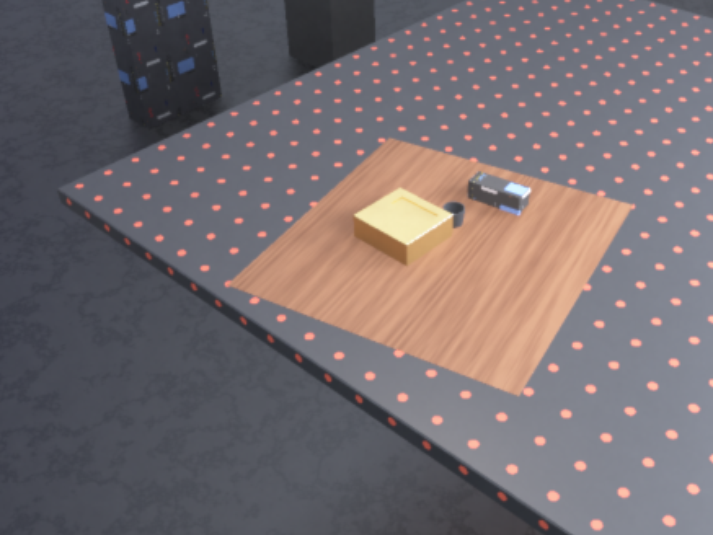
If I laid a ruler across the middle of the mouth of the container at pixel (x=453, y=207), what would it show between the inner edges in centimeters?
About 2.9 cm.
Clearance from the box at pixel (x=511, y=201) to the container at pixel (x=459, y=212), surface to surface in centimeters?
About 5.0 cm.
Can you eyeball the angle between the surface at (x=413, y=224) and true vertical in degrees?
About 87°.
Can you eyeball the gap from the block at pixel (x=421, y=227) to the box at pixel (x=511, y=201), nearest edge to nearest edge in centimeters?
About 8.8 cm.
